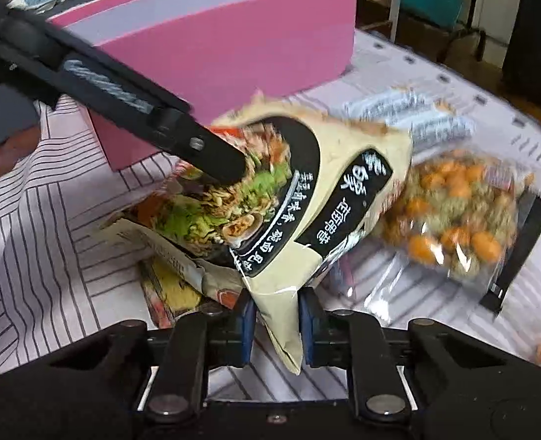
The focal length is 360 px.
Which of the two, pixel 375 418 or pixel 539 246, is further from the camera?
pixel 539 246

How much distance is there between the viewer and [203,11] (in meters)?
0.24

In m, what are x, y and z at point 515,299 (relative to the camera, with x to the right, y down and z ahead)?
(0.151, 0.050, 0.187)

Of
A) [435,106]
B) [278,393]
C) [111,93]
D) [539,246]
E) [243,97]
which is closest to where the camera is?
[111,93]

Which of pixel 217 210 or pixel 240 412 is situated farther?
pixel 217 210

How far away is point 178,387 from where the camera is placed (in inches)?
2.39

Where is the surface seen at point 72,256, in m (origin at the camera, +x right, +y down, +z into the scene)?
(-0.135, 0.025, 0.225)

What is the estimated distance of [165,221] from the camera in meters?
0.18

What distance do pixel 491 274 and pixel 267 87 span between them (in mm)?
253

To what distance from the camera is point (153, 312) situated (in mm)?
195

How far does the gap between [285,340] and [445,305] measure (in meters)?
0.12

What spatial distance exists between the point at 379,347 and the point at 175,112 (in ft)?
0.36

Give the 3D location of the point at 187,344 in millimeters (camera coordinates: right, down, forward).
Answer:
(-19, 29, 80)

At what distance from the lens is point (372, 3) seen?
1.38 meters

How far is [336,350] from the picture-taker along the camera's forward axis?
0.09 meters

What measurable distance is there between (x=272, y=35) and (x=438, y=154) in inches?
6.82

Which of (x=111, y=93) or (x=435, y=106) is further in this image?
(x=435, y=106)

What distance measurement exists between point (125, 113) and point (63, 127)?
0.28 meters

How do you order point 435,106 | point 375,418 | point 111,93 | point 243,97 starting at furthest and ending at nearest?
point 243,97 → point 435,106 → point 111,93 → point 375,418

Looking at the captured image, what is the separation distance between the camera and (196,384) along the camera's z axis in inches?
2.45

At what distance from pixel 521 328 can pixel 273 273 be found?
15.8 cm

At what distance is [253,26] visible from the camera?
0.28 meters

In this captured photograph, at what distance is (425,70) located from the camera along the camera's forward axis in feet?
1.29
